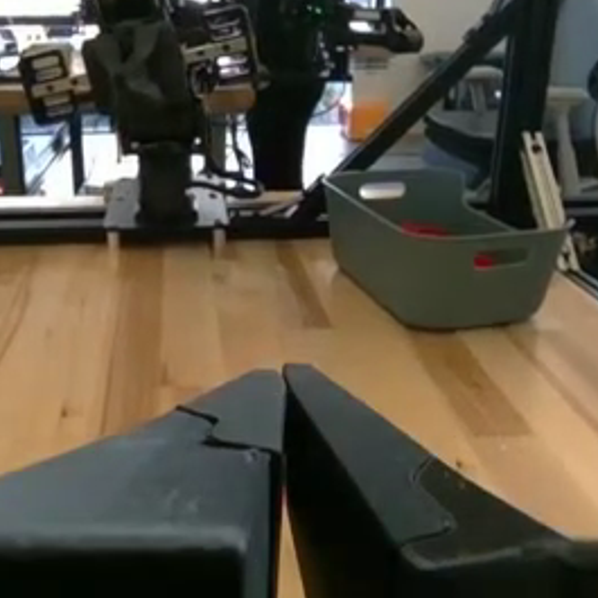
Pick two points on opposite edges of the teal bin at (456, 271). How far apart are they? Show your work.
Real size ≈ 18.7 cm
Opposite edges: (332, 249), (560, 249)
Size in the image = 560 − 332 = 228 px
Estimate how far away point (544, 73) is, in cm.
71.4
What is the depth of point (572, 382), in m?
0.479
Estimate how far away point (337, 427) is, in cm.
8.2
